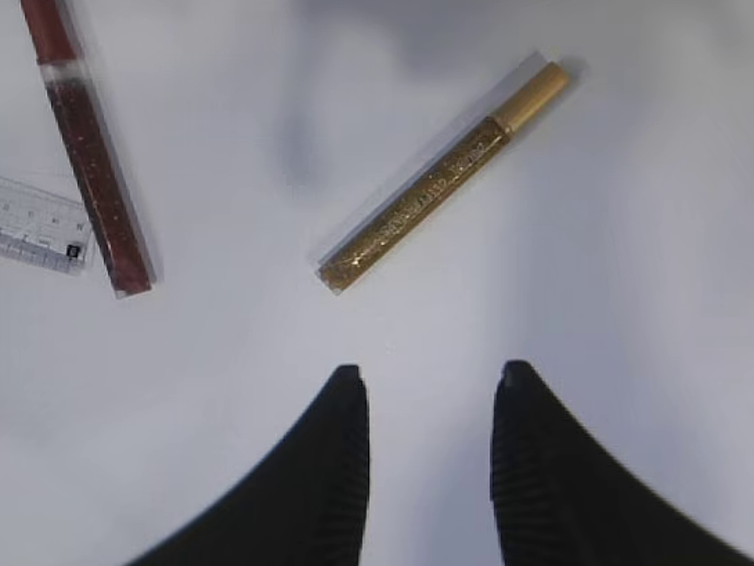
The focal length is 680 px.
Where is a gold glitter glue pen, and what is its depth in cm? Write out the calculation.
Position in the image: (487, 139)
Endpoints: (325, 283), (564, 71)
Size in pixels = sqrt((564 - 325)^2 + (283 - 71)^2) = 319 px
Real size: about 13.1 cm
Depth = focal length * real size / size in pixels = 680 * 13.1 / 319 = 27.9 cm
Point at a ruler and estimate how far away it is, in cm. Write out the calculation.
Position in the image: (40, 229)
Endpoints: (24, 262), (44, 191)
Size in pixels = sqrt((44 - 24)^2 + (262 - 191)^2) = 74 px
Real size: about 3.2 cm
Depth = focal length * real size / size in pixels = 680 * 3.2 / 74 = 29.4 cm
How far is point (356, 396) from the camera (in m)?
0.103
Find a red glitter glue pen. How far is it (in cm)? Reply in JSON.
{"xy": [62, 69], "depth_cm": 27.5}
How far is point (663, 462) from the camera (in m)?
0.312
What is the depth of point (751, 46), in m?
0.273
